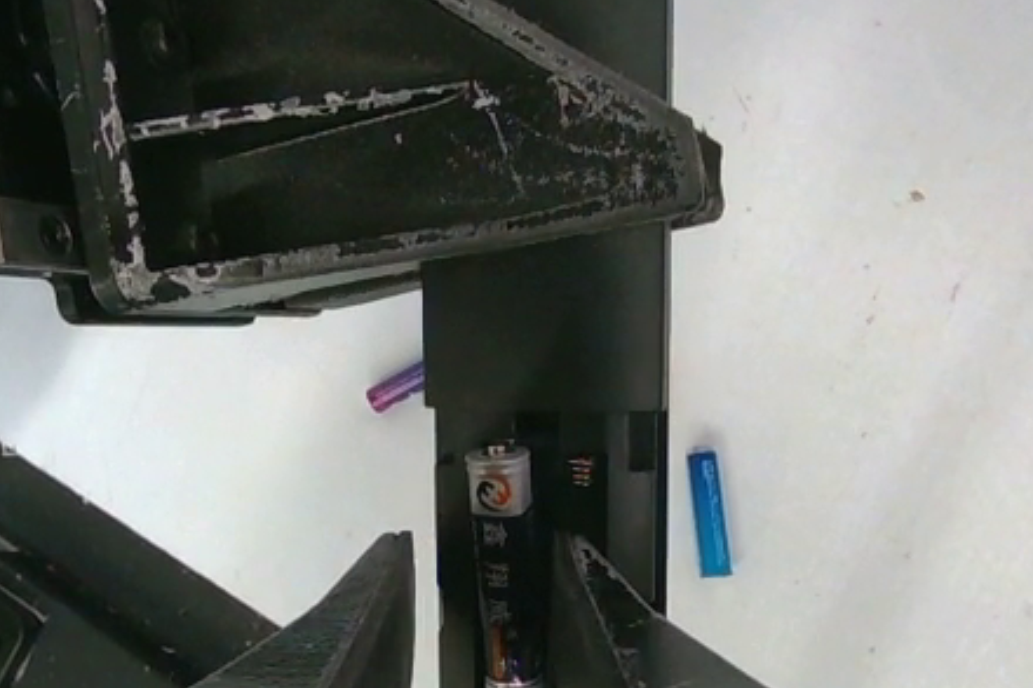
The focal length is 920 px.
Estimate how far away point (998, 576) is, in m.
0.301
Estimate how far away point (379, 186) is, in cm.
14.1
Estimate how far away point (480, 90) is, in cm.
13.4
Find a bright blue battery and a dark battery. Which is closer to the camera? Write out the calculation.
Bright blue battery: at (717, 562), depth: about 31.7 cm
Dark battery: at (508, 534), depth: about 14.7 cm
Comparison: 14.7 < 31.7
Closer: dark battery
